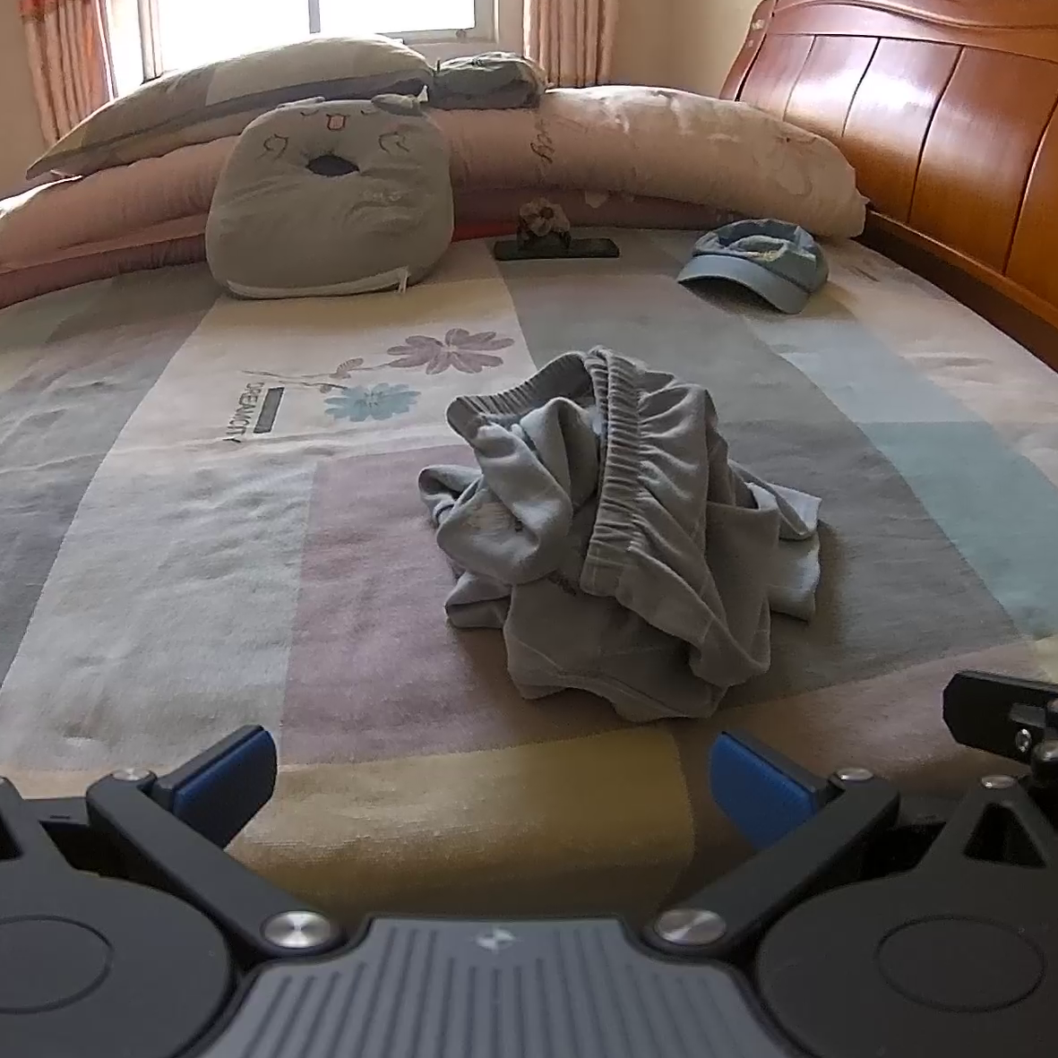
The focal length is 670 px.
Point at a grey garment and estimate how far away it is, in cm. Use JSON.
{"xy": [628, 559], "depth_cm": 24.5}
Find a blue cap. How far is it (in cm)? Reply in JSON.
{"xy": [768, 256], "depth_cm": 68.8}
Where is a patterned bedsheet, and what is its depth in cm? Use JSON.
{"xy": [86, 531], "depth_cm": 37.7}
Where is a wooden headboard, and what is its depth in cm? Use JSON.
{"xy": [947, 110], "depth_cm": 72.2}
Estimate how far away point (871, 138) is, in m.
0.93
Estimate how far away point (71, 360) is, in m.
0.61
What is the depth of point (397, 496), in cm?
39.9
